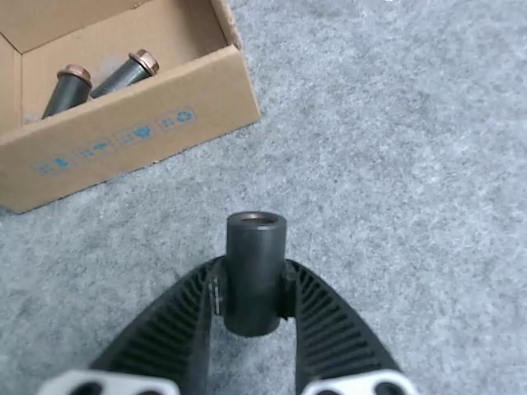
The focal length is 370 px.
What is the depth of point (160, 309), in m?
0.090
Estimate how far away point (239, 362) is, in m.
0.156
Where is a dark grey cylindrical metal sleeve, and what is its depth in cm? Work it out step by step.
Pixel: (254, 239)
Edges: (227, 273), (284, 275)
Apparent span = sqrt((284 - 227)^2 + (275 - 273)^2) = 57 px
Actual span ≈ 1.8 cm
Depth = focal length * actual span / apparent span = 370 * 1.8 / 57 = 11.7 cm
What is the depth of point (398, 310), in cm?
15.3
